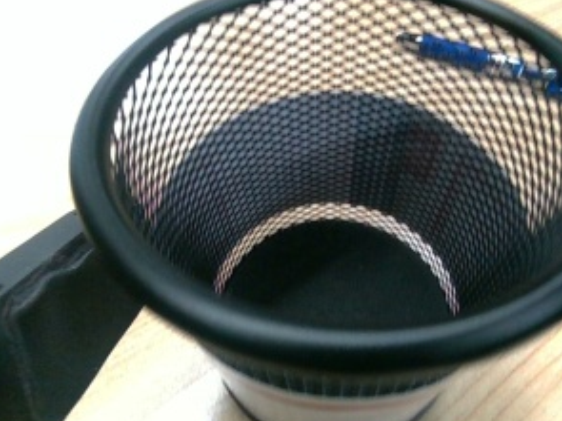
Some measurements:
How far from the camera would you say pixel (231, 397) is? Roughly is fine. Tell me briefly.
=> From the viewpoint of this photo, pixel (231, 397) is 13 cm away.
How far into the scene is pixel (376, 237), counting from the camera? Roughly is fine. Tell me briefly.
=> Pixel (376, 237) has a depth from the camera of 15 cm.
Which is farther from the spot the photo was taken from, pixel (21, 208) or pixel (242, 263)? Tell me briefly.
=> Between pixel (21, 208) and pixel (242, 263), the object deeper in the scene is pixel (21, 208).
